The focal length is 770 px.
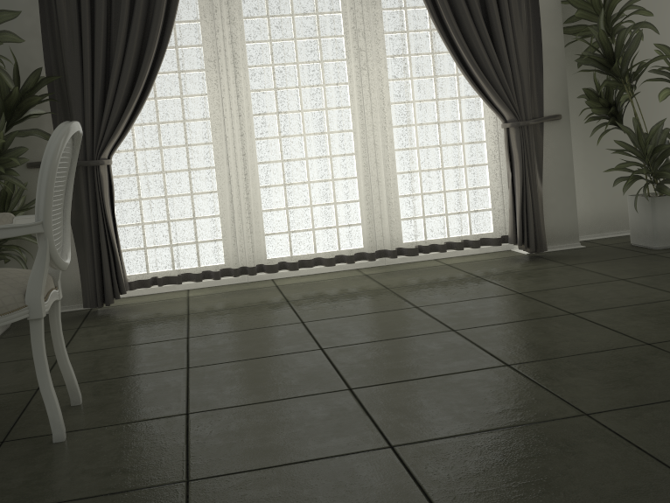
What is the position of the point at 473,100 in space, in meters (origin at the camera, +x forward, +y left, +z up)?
(5.27, -0.96, 1.04)

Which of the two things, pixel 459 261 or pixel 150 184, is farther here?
pixel 459 261

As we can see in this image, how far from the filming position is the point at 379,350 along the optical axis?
3355mm

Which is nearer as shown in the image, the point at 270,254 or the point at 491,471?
the point at 491,471

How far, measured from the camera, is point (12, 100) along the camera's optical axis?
434 cm

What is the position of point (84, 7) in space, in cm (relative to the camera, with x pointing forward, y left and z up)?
(457, 152, 147)

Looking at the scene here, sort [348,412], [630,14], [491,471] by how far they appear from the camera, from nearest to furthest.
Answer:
[491,471] < [348,412] < [630,14]

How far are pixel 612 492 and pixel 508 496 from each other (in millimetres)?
243

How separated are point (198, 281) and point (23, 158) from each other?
52.5 inches

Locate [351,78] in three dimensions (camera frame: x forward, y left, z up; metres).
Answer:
(5.17, -0.11, 1.17)

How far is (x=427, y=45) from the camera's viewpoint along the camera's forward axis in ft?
17.0

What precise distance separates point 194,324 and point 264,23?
208 cm

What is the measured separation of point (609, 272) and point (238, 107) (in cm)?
252

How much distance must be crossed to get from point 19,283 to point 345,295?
235cm

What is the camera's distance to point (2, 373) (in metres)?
3.58

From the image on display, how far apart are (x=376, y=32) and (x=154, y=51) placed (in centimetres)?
147

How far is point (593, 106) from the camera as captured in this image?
538 cm

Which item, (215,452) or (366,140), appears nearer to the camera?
(215,452)

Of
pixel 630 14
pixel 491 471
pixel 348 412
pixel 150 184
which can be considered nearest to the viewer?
pixel 491 471

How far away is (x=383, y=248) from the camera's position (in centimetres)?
536

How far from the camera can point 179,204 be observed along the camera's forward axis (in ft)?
16.6

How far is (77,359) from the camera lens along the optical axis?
3709mm

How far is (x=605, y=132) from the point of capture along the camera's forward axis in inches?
217
